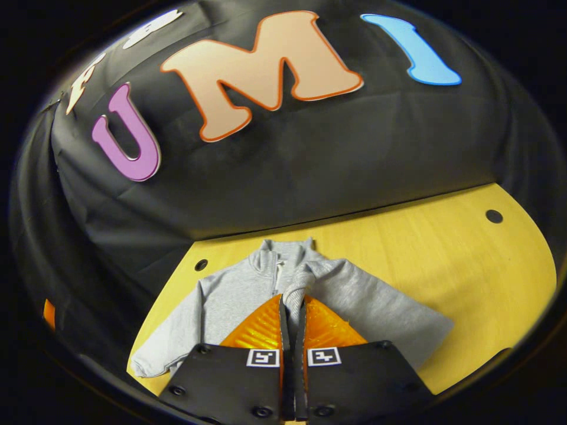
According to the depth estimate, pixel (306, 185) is 44 centimetres from the camera.
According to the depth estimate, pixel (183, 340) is 30 centimetres from the camera.
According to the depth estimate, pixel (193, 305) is 38 centimetres from the camera.
